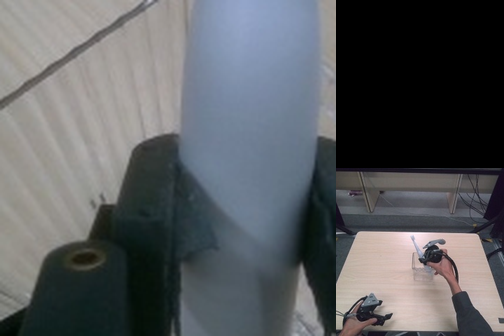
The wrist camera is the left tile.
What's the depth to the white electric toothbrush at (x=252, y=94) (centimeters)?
I'd say 8.0cm.
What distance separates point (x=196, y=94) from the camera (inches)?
Roughly 3.3in from the viewpoint.
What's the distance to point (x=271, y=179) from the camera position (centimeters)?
Its depth is about 8.4cm.
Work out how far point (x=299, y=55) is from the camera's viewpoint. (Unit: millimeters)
79mm.
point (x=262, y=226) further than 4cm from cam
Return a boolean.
True
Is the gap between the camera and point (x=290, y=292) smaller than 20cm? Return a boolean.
True
